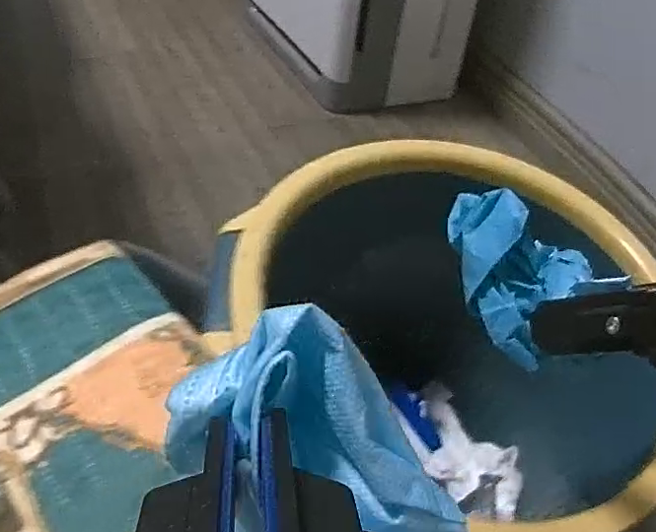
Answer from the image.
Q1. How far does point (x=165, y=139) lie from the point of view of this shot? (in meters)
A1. 0.787 m

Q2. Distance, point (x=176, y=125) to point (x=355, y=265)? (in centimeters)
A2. 50.5 cm

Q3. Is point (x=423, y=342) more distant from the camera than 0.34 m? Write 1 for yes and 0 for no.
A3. 1

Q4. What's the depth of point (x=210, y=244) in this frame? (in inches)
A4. 26.1 in

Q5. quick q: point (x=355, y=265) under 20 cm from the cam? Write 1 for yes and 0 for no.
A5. 0

